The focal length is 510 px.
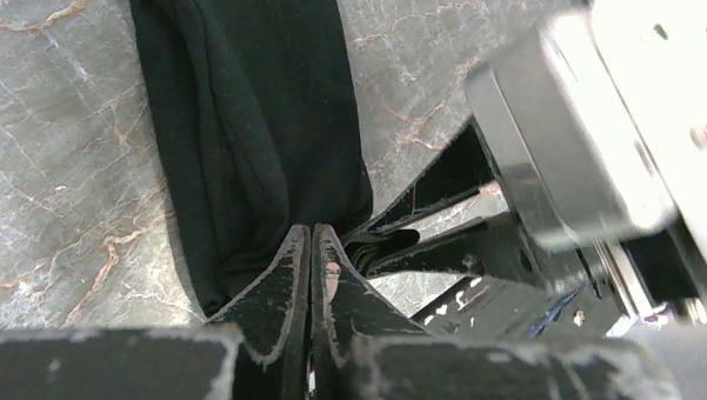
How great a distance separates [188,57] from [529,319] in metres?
0.29

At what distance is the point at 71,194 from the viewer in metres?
0.19

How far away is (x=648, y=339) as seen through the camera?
0.47 m

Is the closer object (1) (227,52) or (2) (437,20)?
(1) (227,52)

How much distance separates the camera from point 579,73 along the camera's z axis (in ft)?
0.29

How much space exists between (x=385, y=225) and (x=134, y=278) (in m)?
0.11

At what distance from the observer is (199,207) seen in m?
0.21

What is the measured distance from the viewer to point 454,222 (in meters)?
0.32

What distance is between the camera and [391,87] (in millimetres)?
289

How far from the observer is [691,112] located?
88mm

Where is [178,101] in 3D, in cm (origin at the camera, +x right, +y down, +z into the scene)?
(-7.4, -4.1, 20.6)

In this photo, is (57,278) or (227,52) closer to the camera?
(57,278)

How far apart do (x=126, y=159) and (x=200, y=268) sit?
2.19 inches

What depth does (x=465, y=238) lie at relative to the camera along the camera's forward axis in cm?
18.4

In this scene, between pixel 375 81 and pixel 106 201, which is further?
pixel 375 81

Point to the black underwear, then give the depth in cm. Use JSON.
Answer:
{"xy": [247, 90], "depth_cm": 21.5}

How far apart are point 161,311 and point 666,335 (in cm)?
46.7

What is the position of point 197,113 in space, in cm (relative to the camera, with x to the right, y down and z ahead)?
(-6.6, -3.6, 20.9)
